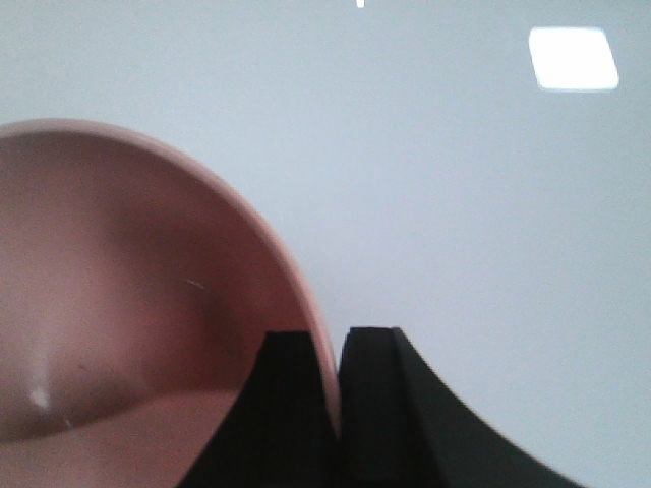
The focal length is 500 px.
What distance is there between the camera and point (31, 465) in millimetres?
148

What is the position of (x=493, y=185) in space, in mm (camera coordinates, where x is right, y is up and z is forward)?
(135, 37, 398)

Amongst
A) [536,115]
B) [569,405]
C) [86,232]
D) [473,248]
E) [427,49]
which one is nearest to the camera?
[86,232]

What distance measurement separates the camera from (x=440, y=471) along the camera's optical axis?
0.07 m

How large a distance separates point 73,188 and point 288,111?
30.8cm

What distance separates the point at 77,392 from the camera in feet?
0.53

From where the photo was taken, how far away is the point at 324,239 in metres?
0.38

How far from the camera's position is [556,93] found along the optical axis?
1.429ft

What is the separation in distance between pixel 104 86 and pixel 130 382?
337mm

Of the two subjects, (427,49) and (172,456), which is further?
(427,49)

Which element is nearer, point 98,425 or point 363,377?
point 363,377

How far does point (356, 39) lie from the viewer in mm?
464

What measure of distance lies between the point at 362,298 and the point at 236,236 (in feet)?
0.33

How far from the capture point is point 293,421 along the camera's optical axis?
0.09m

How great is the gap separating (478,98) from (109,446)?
1.269ft

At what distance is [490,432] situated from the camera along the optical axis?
79 mm

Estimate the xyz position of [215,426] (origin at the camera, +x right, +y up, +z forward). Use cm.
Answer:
(-3.4, -6.1, 15.8)

